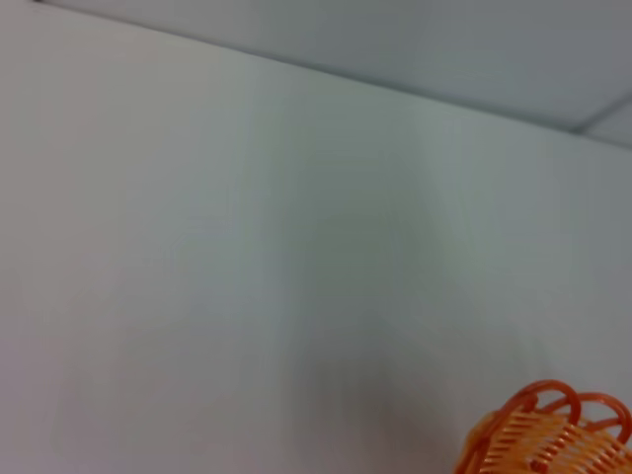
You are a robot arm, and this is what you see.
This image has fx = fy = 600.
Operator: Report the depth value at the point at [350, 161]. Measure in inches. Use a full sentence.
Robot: From the viewpoint of this photo, the point at [350, 161] is 13.7 in away.
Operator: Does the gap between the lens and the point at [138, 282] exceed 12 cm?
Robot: Yes
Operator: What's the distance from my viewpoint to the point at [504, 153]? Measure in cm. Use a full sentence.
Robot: From where the picture was taken, the point at [504, 153] is about 42.2 cm away.
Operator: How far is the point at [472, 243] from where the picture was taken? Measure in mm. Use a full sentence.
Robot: The camera is separated from the point at [472, 243] by 372 mm.
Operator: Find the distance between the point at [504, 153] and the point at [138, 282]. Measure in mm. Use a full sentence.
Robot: From the point at [504, 153] to the point at [138, 282] it is 276 mm.
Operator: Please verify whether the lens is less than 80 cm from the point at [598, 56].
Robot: Yes
